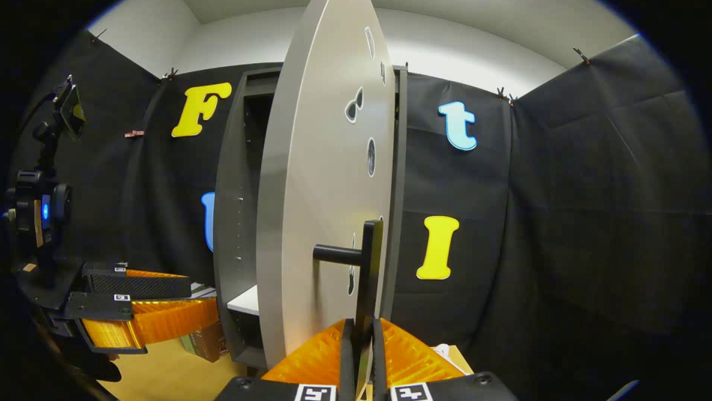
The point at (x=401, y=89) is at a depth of 43 centimetres.
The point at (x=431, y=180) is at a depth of 90 centimetres.
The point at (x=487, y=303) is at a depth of 91 centimetres.
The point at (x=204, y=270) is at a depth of 72 centimetres.
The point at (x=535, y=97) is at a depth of 77 centimetres.
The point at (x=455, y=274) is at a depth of 90 centimetres.
